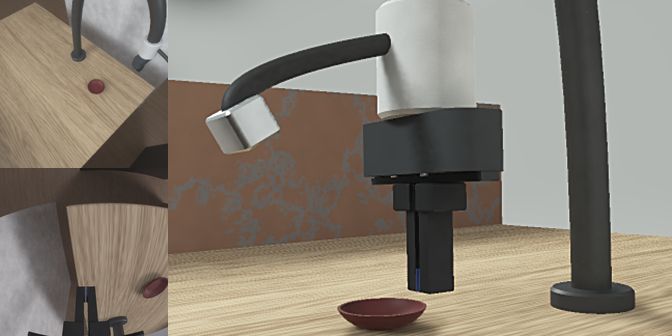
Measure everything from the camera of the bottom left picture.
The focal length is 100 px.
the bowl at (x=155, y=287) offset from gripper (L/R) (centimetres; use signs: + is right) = +20.9
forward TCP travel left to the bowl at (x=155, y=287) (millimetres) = 60
